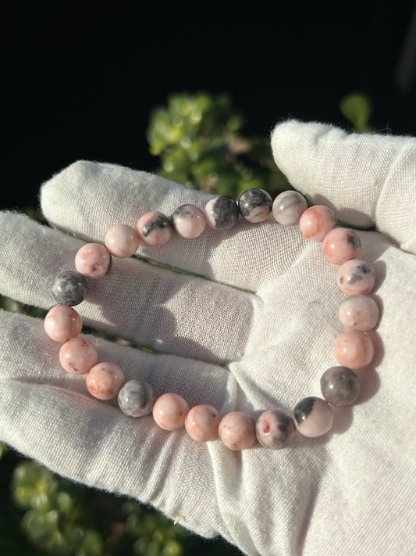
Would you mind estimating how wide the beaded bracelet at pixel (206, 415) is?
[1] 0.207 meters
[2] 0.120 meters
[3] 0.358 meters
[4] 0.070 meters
[4]
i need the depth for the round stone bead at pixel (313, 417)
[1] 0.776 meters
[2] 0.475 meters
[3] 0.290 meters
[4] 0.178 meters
[4]
